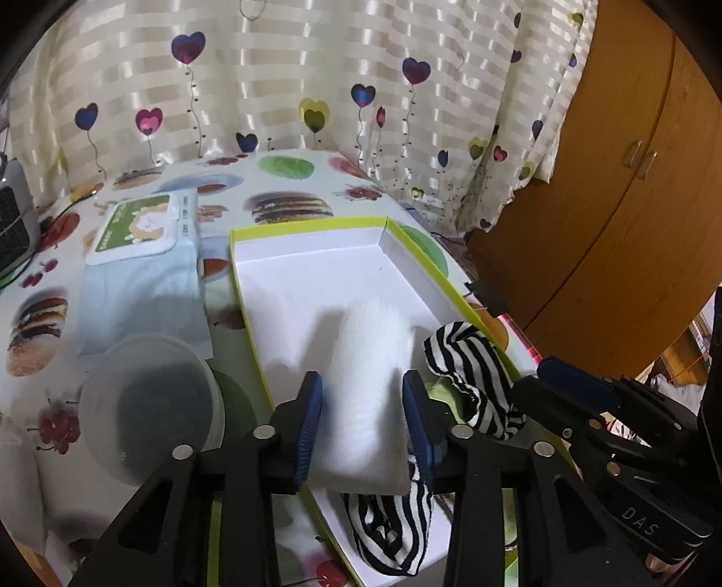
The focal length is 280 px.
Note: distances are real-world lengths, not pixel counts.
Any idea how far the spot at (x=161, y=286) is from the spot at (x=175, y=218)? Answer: 0.056 m.
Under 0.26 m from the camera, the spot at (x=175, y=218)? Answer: Yes.
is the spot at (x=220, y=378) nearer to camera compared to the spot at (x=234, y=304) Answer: Yes.
